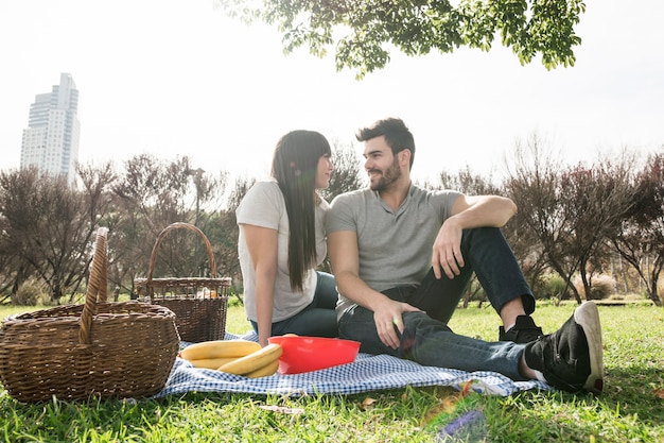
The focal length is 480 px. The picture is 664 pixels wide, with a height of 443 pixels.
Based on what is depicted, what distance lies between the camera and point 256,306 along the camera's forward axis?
3.15 meters

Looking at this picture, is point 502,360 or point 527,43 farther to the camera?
point 527,43

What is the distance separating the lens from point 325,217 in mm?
3383

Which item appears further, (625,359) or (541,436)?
(625,359)

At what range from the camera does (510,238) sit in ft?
51.3

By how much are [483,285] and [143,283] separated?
2.60 meters

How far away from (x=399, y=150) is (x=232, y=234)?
583 inches

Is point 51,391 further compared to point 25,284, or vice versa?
point 25,284

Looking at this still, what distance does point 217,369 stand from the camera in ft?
8.05

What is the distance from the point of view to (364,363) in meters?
2.53

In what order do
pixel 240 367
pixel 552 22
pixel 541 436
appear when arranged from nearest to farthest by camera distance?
pixel 541 436
pixel 240 367
pixel 552 22

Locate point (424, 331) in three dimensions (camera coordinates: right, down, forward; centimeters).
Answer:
(46, 55, 240)

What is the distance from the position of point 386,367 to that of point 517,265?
2.92 feet

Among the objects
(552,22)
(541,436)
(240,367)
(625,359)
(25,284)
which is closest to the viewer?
(541,436)

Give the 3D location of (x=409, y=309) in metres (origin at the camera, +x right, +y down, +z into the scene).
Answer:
(0.41, 0.46, 2.54)

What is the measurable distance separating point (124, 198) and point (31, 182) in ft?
12.3

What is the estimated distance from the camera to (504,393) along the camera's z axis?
6.26 feet

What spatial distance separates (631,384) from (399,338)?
1.13 m

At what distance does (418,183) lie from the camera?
57.6 ft

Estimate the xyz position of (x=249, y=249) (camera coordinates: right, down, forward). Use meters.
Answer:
(-0.53, 0.18, 3.12)

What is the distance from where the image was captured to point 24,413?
1.86m

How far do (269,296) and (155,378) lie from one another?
1044 millimetres

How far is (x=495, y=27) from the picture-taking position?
519 centimetres
